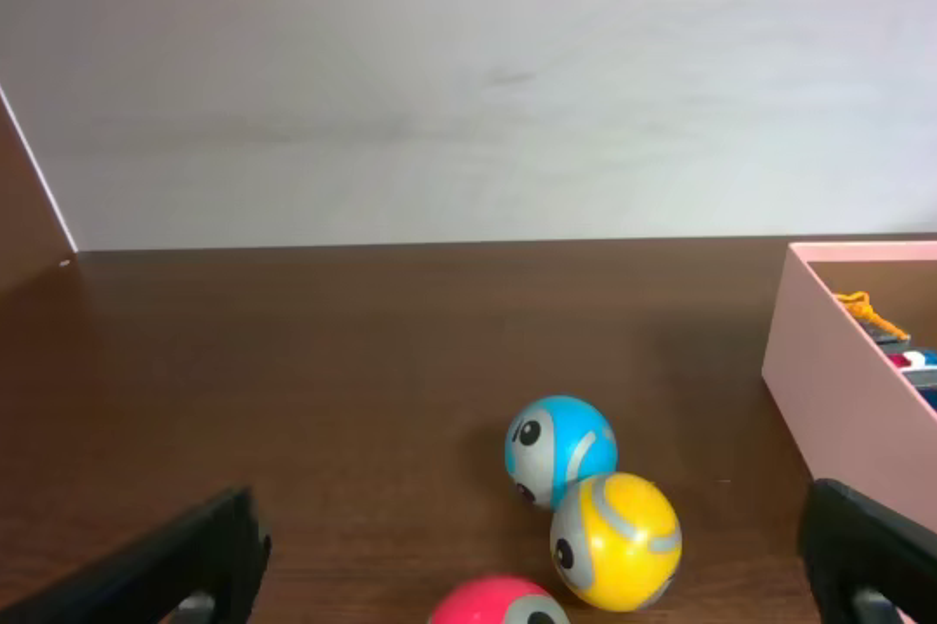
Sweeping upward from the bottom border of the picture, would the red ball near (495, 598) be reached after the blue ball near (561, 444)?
no

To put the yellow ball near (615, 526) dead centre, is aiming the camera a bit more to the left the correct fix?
no

